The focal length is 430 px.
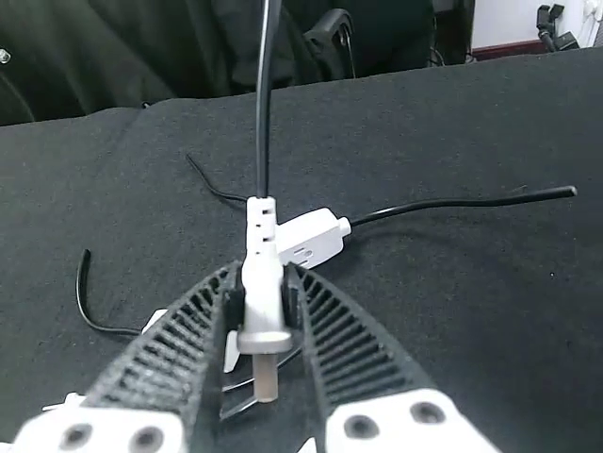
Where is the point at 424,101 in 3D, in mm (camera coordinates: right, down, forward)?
(105, -97, 352)

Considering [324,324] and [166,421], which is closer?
[166,421]

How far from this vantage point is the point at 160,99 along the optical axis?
56.2 cm

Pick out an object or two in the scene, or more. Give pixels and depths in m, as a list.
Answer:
- two-prong plug (261,322): 0.119 m

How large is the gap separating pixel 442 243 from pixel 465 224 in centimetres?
2.0

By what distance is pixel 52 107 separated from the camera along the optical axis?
59.1 cm

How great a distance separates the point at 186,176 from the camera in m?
0.37

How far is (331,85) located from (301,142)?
8.6 centimetres

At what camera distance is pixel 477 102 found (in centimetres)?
33.2

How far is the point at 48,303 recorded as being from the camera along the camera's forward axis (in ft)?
1.00

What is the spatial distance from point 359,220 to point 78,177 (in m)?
0.29

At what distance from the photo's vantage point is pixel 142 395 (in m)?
0.08

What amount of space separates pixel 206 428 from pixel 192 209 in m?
0.26

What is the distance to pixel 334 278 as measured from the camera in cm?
25.5

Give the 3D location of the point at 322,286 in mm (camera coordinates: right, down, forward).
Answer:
(7, 18, 116)

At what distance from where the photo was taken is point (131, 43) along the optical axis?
52.9 centimetres

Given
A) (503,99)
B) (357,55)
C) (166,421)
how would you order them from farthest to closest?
(357,55) > (503,99) > (166,421)

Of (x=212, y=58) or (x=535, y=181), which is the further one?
(x=212, y=58)
